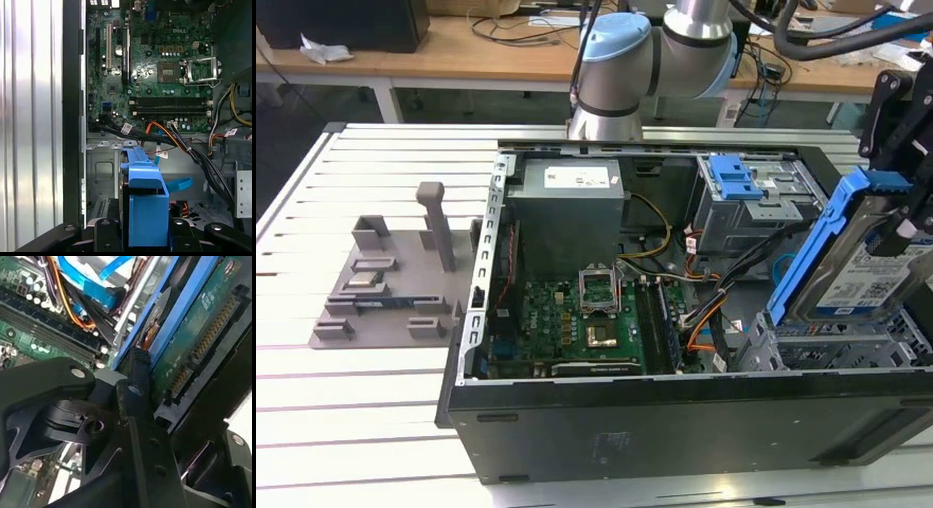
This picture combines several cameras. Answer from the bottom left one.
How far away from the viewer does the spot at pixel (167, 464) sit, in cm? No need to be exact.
8 centimetres.
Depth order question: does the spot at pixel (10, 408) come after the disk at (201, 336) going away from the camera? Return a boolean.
False
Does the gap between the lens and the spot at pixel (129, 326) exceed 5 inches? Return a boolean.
True
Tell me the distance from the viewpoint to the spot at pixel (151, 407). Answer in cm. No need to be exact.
12 centimetres.
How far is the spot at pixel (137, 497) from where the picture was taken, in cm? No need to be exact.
7 centimetres.
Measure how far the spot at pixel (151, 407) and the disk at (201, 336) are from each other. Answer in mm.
29 millimetres.
